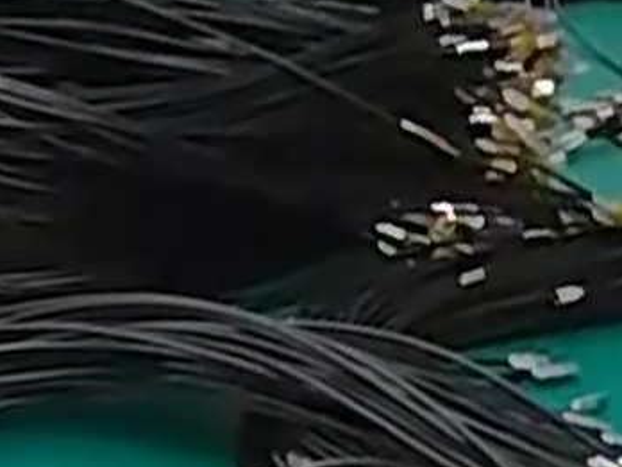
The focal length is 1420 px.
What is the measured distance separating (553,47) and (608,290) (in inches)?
6.23

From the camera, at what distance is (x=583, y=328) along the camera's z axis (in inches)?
31.42

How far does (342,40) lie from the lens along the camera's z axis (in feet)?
2.768

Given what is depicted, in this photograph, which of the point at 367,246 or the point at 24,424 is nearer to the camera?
the point at 24,424

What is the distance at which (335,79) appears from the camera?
0.828 m

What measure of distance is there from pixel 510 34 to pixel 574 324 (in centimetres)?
18.1

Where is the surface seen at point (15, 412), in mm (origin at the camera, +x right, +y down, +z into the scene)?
(-134, 81, 635)

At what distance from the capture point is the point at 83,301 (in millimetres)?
634

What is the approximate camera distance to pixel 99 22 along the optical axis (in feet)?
2.867

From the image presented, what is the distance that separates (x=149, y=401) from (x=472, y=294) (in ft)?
0.688

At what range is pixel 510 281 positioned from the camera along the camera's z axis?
0.787 m

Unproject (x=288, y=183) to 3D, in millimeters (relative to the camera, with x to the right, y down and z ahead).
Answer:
(-13, -28, 808)

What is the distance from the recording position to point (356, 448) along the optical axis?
2.012 ft

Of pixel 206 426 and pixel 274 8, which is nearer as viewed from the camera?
pixel 206 426

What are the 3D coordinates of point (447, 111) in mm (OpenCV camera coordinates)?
(82, -73, 871)

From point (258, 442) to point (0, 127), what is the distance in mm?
203

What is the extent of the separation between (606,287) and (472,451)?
0.232m

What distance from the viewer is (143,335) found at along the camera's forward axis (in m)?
0.644

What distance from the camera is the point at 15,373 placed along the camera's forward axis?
2.078 feet

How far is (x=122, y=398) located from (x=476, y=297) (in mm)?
222

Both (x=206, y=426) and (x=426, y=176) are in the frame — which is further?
(x=426, y=176)
